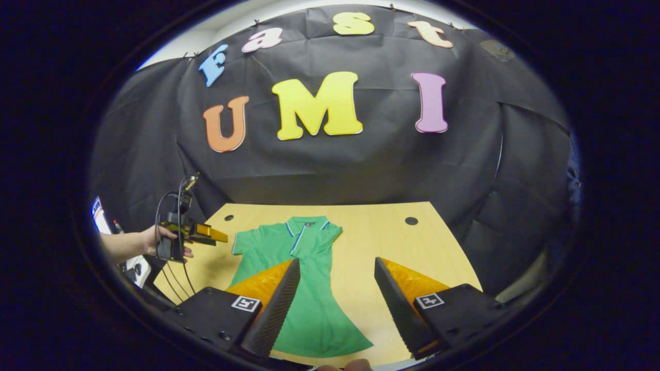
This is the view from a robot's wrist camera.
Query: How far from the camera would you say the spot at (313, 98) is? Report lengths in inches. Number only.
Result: 22.1
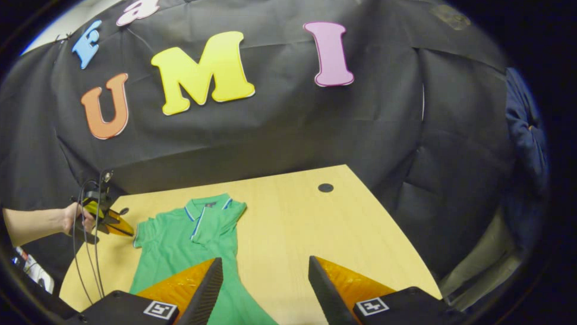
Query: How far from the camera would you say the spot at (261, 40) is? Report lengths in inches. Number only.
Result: 21.3
